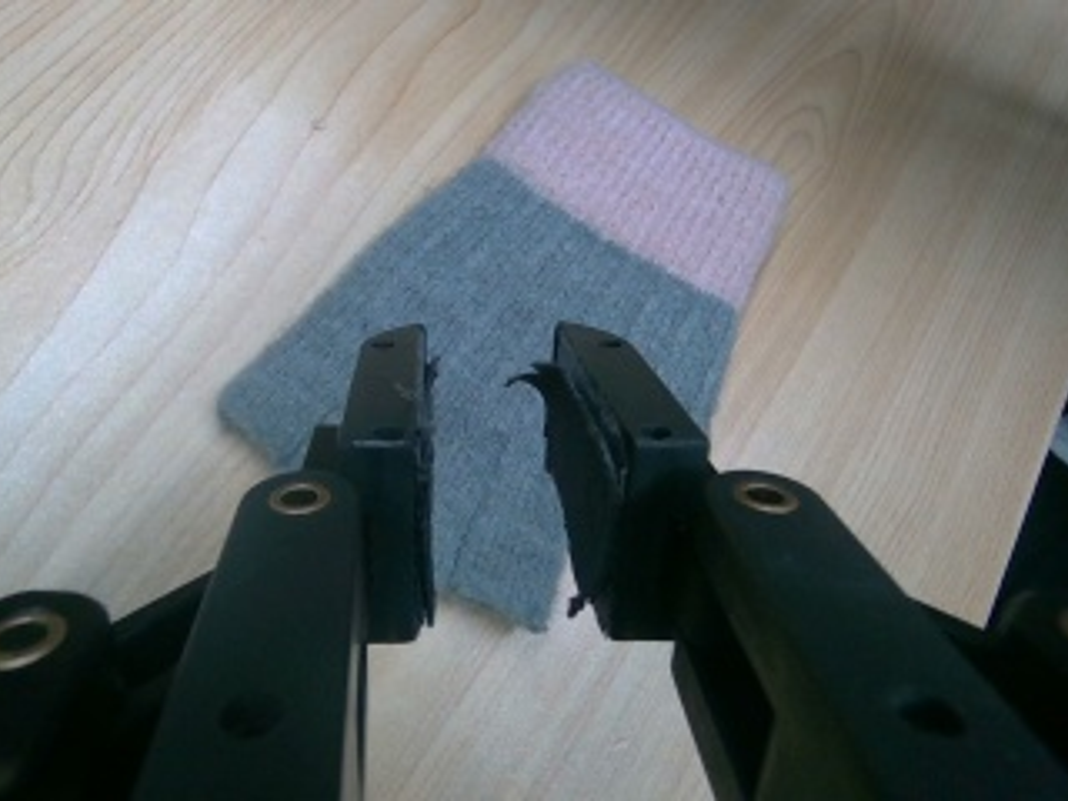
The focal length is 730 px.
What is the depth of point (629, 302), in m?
0.21
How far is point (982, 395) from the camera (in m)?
0.23
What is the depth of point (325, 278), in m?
0.19
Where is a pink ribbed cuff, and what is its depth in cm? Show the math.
Position in the image: (655, 185)
Opposite edges: (524, 107), (769, 250)
Span in pixels = √((769 - 524)² + (250 - 107)²) = 284 px
Real span ≈ 8.9 cm
Depth = focal length · real span / span in pixels = 730 · 8.9 / 284 = 22.9 cm
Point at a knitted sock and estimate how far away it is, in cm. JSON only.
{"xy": [605, 225], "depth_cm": 21.4}
